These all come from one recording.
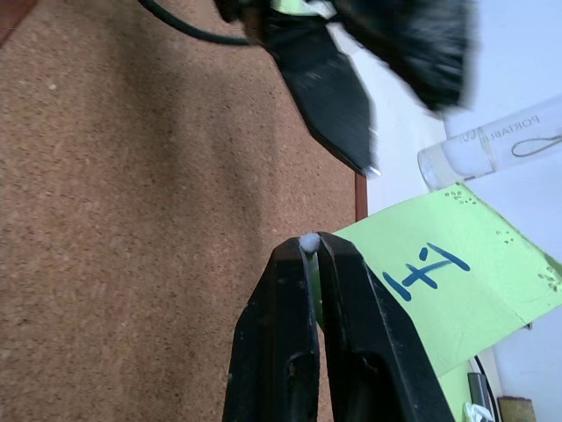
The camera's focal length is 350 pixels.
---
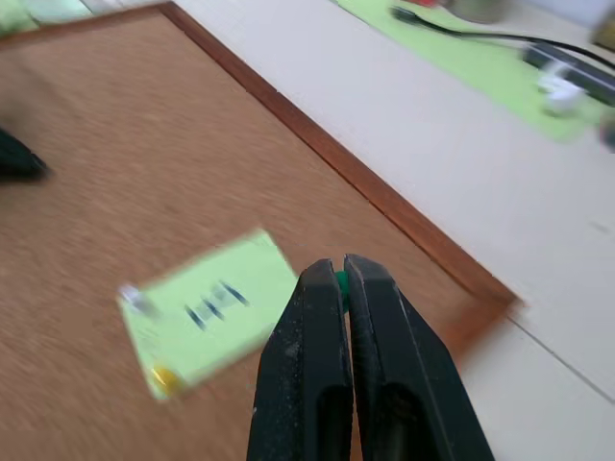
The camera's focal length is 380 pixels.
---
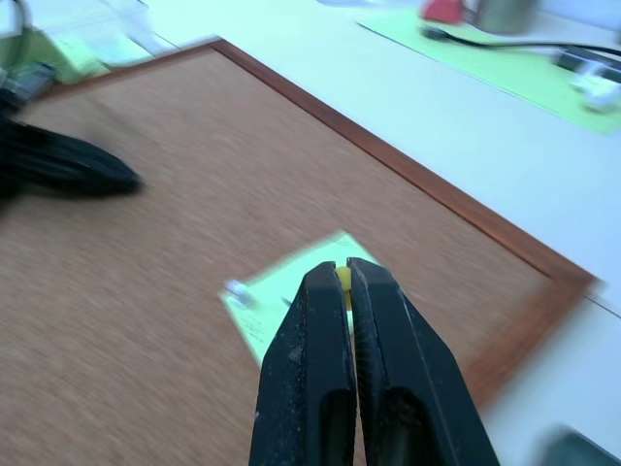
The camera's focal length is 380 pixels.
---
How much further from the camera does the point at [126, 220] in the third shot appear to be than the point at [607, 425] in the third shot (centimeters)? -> 6.7cm
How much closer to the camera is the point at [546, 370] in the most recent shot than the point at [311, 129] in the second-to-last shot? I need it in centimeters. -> 8.4cm
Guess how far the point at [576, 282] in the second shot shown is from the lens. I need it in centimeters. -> 20.1cm
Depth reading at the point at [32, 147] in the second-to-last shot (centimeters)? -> 22.1cm
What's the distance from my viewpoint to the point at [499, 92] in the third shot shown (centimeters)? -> 33.5cm
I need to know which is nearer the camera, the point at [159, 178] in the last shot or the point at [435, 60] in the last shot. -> The point at [159, 178] in the last shot
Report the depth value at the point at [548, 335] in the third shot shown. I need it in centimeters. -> 17.8cm
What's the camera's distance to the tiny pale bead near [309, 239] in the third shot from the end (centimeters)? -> 10.2cm
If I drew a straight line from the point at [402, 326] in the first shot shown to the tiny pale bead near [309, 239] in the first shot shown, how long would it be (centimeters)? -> 4.2cm
